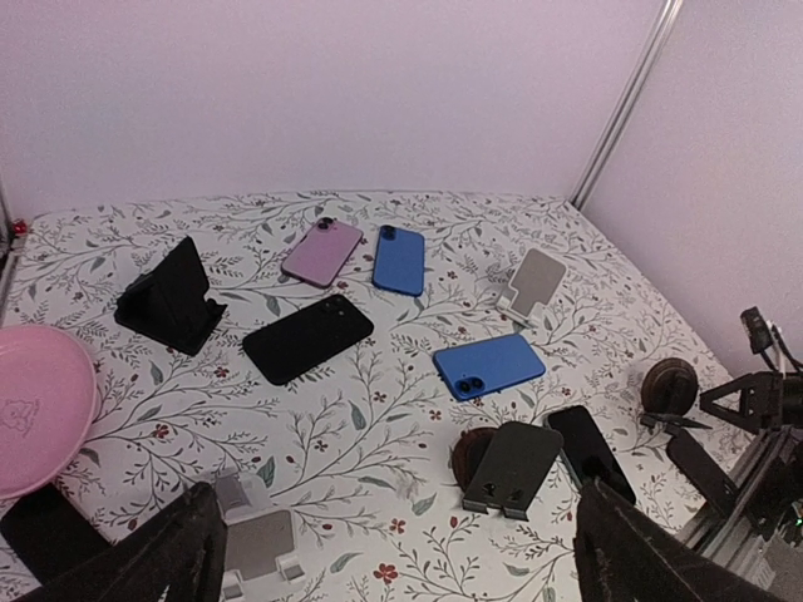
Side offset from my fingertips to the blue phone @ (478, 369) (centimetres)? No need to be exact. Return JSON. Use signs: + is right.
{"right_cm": 9}
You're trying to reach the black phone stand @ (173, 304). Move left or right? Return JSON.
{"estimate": "left"}
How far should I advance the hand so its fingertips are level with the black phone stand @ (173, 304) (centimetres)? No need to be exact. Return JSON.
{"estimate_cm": 27}
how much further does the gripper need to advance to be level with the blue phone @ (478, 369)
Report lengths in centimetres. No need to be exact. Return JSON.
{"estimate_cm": 35}
